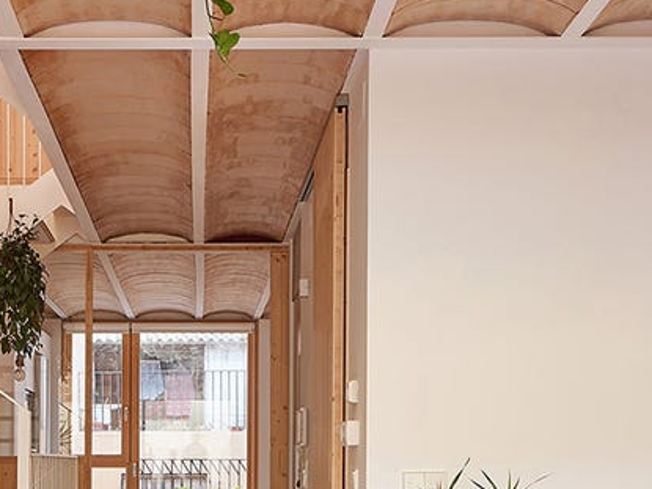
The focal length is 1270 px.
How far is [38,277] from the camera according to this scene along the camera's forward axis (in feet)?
25.5

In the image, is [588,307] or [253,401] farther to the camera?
[253,401]

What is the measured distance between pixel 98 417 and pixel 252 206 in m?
5.71

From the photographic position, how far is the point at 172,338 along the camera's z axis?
42.5 ft

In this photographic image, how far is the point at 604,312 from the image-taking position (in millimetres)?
4691

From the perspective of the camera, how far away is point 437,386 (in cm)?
460

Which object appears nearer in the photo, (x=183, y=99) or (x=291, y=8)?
(x=291, y=8)

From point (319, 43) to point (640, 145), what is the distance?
48.7 inches

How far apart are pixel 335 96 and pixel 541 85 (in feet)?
3.23

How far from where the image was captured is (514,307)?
4.67 metres

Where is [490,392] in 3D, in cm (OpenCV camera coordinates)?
(59, 53, 462)

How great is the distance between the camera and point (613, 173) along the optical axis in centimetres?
476

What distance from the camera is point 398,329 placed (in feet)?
15.1

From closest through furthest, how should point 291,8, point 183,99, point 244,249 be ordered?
point 291,8, point 183,99, point 244,249

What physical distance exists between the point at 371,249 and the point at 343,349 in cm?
72

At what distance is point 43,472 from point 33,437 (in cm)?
609

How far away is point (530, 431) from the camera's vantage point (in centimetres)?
461

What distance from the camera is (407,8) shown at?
430 cm

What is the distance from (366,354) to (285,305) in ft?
13.7

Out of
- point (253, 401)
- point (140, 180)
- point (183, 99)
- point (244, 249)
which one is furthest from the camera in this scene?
point (253, 401)

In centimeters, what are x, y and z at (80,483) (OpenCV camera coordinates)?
(-166, 162, 845)

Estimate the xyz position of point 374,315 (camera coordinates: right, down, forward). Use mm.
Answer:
(173, 255, 4601)
